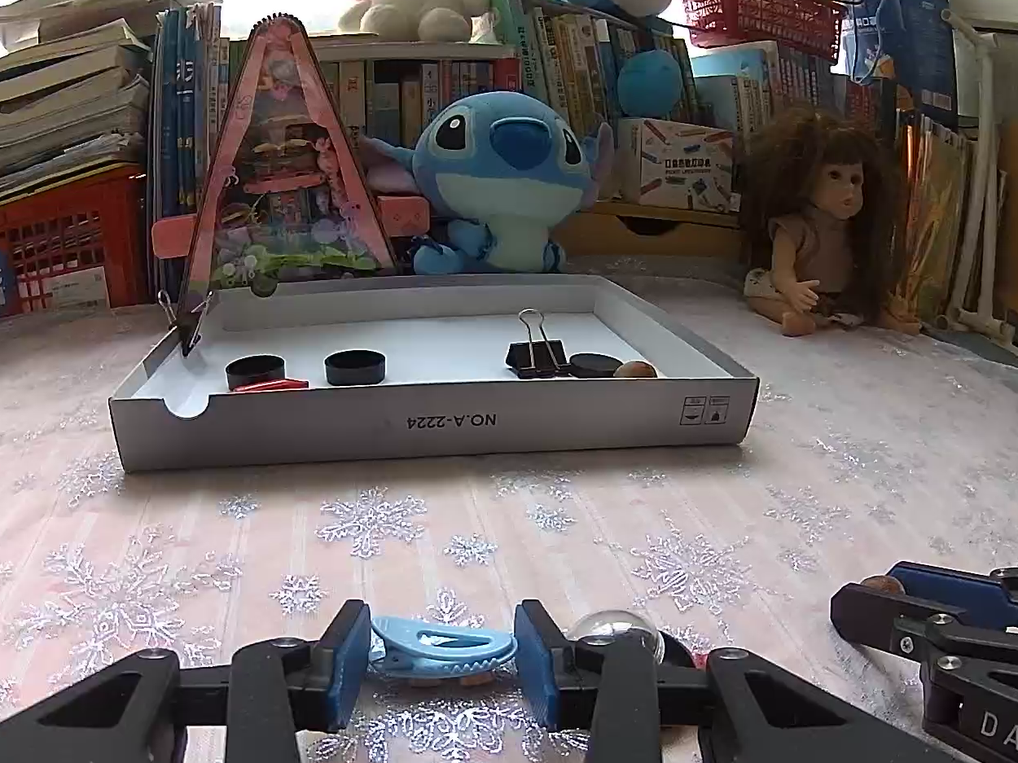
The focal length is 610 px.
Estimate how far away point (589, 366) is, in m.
0.348
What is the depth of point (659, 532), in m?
0.221
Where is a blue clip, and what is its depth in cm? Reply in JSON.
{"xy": [441, 648], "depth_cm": 15.1}
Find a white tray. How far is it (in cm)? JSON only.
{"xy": [435, 427], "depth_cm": 25.5}
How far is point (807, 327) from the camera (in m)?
0.485
